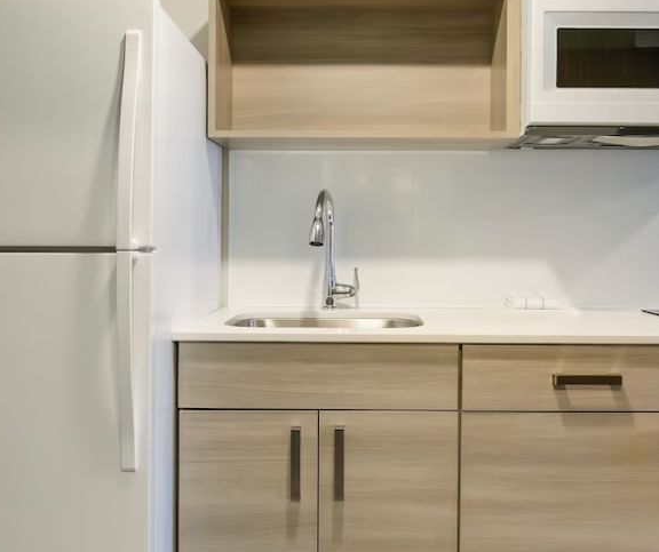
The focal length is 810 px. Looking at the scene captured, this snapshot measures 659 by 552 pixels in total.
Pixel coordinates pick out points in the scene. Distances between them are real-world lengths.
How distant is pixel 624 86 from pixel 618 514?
1.08 metres

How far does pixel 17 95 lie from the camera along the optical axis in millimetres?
1719

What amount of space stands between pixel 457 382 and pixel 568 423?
27 centimetres

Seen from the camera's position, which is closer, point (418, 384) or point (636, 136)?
point (418, 384)

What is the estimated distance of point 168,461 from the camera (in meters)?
1.85

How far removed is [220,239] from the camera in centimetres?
249

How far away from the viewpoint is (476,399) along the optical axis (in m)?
1.85

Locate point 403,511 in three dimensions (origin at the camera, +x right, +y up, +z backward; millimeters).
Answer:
(171, -546, -1858)

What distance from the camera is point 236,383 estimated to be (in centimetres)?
189

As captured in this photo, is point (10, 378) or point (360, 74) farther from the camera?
point (360, 74)

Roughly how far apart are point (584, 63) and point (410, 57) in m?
0.56

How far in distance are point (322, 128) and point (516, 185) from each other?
24.3 inches

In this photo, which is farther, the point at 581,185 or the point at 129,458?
the point at 581,185

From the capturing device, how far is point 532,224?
8.05 ft

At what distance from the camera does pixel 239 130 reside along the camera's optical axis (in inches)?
91.7

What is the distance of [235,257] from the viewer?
251cm

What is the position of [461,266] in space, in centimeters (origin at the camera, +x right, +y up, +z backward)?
(40, 3, -247)

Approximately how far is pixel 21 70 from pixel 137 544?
1.00m

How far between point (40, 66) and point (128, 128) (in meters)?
0.24

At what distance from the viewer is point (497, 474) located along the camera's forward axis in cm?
184

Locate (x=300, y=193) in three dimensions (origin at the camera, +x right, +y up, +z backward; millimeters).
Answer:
(-86, 249, -2503)
